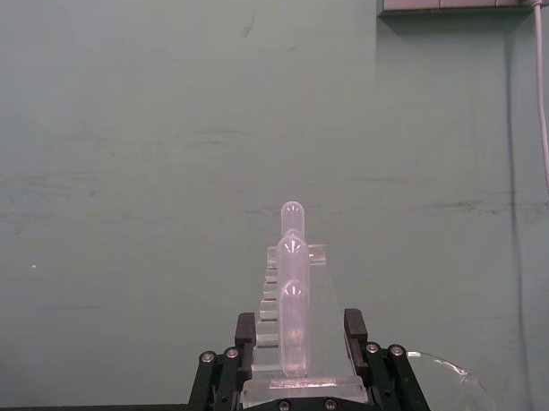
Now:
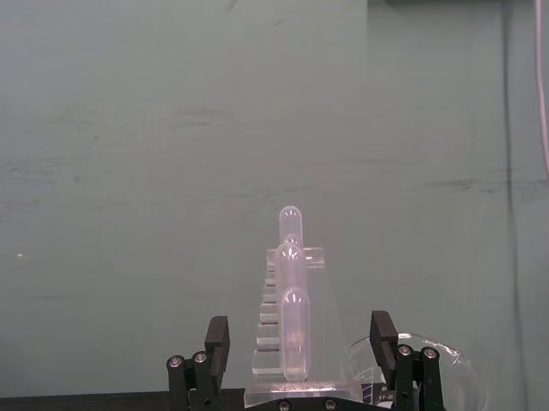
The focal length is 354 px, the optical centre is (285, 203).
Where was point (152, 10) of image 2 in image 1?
[172, 35]
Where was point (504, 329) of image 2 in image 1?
[509, 350]
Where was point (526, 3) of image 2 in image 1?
[527, 33]
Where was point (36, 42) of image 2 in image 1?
[60, 63]
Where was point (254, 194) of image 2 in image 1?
[264, 212]
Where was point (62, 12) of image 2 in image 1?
[86, 35]
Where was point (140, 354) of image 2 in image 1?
[146, 367]
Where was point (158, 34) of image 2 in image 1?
[176, 57]
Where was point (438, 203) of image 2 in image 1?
[443, 223]
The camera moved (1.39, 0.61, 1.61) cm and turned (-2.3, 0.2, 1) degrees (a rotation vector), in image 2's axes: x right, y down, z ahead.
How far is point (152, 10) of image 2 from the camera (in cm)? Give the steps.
In image 1: (172, 35)
Lens distortion: small
Corrected for the turn = (172, 35) rotated by (2.3, -0.2, -1) degrees = (165, 19)
Shift in x = 165 - 152 = 13 px
Pixels from centre = 165 - 285 = -120 px
Depth = (focal length * move right - pixels from centre * move ahead) / shift = (354 * 1.39 - (-120) * 1.61) / 13 = (492.06 - (-193.2)) / 13 = 685.26 / 13 = 52.7 cm
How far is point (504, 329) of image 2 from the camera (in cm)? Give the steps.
In image 1: (509, 350)
Lens distortion: small
Corrected for the turn = (509, 350) rotated by (2.3, -0.2, -1) degrees = (506, 329)
Shift in x = 506 - 504 = 2 px, too small to triangulate
Depth ~ 69.6 cm
